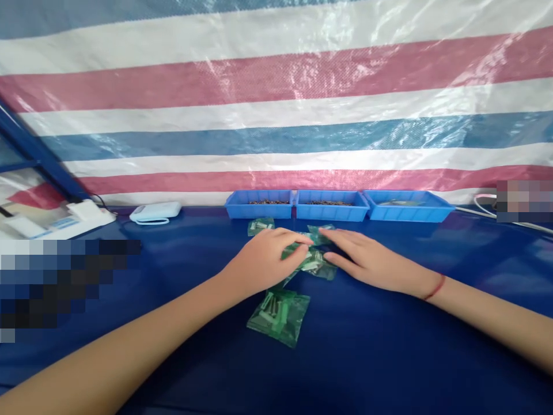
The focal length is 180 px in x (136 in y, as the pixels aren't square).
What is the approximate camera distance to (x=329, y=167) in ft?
1.44

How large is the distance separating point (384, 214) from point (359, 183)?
0.12 m

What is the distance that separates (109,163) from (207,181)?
24.4 centimetres

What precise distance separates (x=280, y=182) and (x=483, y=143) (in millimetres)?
423

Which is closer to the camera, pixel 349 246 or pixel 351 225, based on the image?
pixel 349 246

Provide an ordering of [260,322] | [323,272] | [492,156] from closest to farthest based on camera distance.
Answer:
1. [260,322]
2. [323,272]
3. [492,156]

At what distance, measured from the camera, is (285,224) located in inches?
16.25

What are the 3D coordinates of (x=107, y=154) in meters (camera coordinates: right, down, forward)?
(-0.414, -0.173, 0.443)

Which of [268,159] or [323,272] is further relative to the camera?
[268,159]

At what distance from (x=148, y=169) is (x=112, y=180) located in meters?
0.11

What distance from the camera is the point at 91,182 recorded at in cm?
49.2

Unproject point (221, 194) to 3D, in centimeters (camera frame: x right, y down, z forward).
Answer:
(-15.4, -5.1, 51.3)

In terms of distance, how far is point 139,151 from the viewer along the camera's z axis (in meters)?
0.44

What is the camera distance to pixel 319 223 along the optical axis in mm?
416

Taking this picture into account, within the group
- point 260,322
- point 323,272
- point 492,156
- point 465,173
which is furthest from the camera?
point 465,173

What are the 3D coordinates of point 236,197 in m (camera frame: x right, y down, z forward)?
(-0.101, -0.036, 0.459)

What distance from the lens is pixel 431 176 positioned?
0.42m

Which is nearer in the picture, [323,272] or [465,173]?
[323,272]

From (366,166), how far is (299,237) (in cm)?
30.8

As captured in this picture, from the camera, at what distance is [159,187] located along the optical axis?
0.51m

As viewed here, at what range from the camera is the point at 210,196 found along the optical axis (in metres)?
0.52

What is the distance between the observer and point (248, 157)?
1.450ft

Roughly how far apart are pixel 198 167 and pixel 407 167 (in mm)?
498
